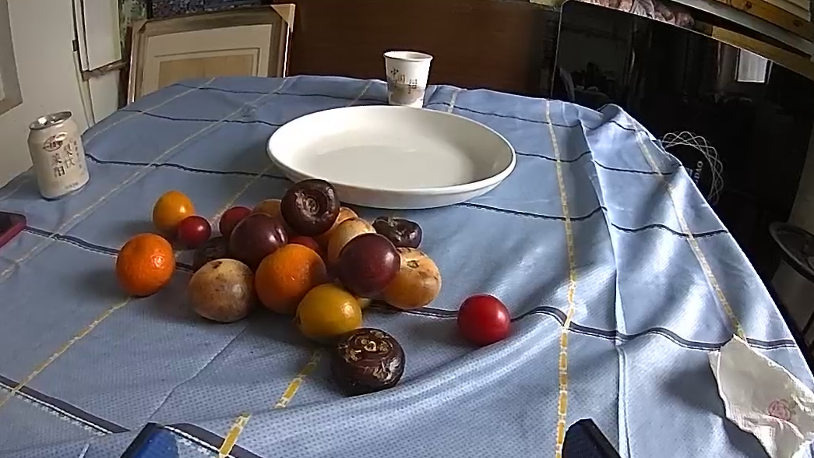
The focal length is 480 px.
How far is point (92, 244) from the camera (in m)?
0.384
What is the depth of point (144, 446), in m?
0.092
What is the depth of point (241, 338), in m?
0.292
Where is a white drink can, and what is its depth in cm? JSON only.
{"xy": [55, 141], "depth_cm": 42.3}
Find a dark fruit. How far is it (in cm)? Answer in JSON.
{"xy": [367, 359], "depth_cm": 25.5}
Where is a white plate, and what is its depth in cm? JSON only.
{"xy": [384, 155], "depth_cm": 52.7}
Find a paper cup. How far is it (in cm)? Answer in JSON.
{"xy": [406, 67], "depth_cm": 65.5}
